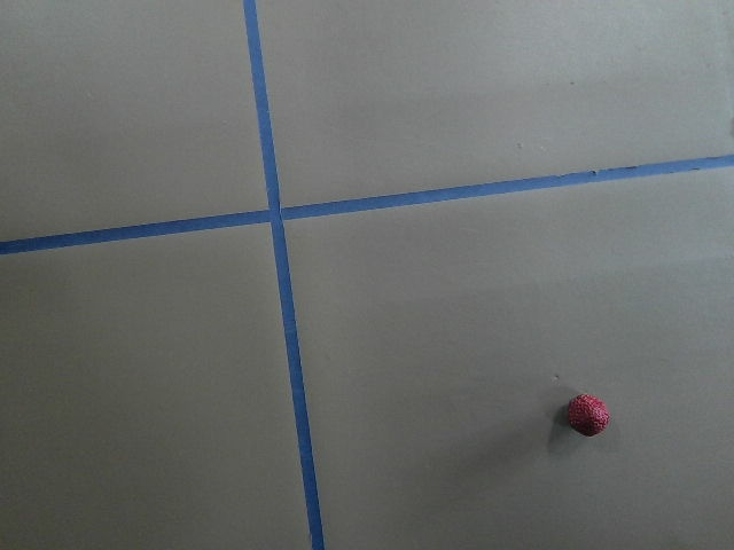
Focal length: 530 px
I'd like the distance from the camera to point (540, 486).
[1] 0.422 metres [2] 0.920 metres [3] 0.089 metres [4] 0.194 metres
[1] 0.422 metres
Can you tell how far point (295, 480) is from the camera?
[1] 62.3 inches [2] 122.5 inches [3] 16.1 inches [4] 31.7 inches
[3] 16.1 inches
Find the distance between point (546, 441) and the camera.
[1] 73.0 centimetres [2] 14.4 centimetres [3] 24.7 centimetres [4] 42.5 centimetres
[4] 42.5 centimetres
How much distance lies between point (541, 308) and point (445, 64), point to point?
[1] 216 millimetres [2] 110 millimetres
[1] 216 millimetres
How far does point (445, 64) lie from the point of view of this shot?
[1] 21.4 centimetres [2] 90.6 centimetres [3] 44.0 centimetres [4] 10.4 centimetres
[3] 44.0 centimetres
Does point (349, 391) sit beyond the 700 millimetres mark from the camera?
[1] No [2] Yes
[1] No
